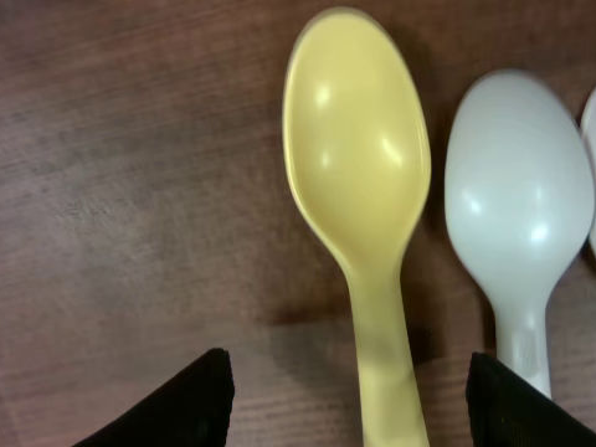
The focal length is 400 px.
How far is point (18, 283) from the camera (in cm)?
11.2
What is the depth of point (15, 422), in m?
0.119
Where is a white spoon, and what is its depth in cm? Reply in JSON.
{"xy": [519, 175], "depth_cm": 8.9}
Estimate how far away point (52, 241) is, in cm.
11.0
